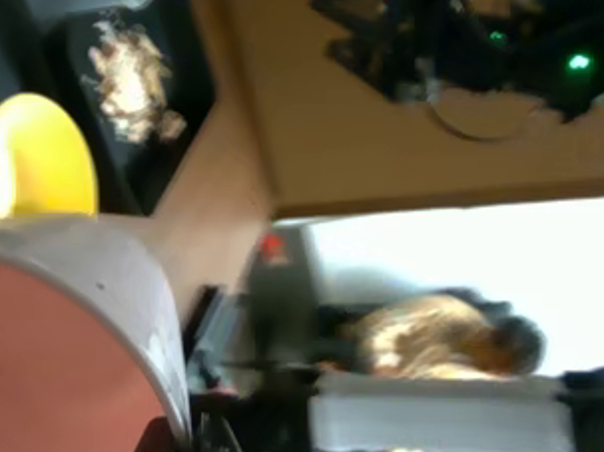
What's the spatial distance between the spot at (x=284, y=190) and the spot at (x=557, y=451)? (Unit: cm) 65.0 cm
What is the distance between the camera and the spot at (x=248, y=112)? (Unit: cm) 98.2 cm
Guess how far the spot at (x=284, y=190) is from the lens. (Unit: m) 1.085 m
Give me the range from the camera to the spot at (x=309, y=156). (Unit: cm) 104.6 cm
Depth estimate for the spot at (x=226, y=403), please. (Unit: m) 0.603 m
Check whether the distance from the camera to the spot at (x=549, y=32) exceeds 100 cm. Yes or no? no
